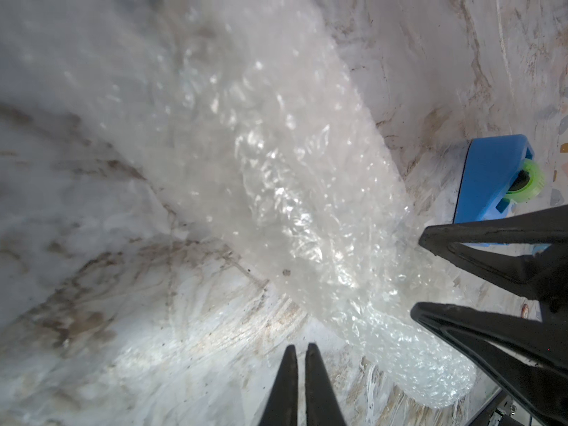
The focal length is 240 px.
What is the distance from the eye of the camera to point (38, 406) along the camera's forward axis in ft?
0.347

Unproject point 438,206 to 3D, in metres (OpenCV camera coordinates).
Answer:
(0.171, -0.007, 0.253)

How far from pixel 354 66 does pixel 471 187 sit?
19.8 centimetres

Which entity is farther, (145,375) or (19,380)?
(145,375)

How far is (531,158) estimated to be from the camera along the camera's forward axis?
25.5 centimetres

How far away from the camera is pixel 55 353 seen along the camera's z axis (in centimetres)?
10.8

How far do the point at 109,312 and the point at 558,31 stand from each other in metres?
0.760

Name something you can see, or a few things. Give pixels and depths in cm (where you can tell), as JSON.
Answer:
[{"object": "blue tape dispenser", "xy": [491, 180], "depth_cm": 24.8}, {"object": "roll", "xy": [284, 184]}]

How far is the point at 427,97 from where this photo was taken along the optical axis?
0.755 feet

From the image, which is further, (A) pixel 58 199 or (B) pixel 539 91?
(B) pixel 539 91

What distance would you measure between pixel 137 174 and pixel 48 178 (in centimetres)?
3.0

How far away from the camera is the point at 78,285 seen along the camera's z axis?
11.0cm

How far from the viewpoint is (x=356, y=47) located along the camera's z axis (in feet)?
0.594

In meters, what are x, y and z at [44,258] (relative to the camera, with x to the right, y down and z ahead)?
(-0.098, 0.018, 0.105)

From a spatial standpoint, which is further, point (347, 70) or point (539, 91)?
point (539, 91)

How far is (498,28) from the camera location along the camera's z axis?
29.7 centimetres

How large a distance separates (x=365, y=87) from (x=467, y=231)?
127 mm

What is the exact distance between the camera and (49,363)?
10.7cm
